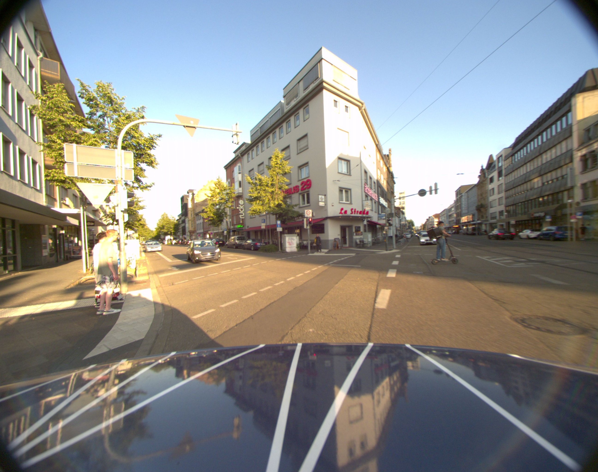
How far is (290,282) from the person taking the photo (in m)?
7.47

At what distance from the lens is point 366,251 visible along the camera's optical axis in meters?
18.0

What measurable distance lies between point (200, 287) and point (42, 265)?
1472 centimetres

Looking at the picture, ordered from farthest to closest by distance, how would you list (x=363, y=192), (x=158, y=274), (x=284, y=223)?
1. (x=363, y=192)
2. (x=284, y=223)
3. (x=158, y=274)

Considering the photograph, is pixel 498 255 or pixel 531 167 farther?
pixel 531 167

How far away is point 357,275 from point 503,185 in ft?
204

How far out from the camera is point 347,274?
7869mm

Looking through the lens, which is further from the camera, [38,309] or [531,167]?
[531,167]

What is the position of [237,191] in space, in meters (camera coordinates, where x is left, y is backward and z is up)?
(11.33, -37.78, 8.46)

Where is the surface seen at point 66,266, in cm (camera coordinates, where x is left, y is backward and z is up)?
(1553, -1394, -188)

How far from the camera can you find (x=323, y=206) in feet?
66.9

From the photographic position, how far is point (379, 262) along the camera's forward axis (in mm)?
10732

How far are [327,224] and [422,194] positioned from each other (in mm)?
9374

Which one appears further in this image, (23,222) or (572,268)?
(23,222)

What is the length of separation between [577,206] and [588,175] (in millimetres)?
3539

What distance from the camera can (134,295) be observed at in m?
6.59

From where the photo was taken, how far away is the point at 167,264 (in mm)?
14364

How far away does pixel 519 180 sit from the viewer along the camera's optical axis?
40735 mm

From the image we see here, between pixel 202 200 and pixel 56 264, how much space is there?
5746 cm

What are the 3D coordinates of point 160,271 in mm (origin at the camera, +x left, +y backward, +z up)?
(7618, -11437, -1799)

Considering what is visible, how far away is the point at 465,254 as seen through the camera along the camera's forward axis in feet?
43.7

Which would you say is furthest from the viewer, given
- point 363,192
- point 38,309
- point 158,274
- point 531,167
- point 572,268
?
point 531,167

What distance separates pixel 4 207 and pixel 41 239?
10.2m
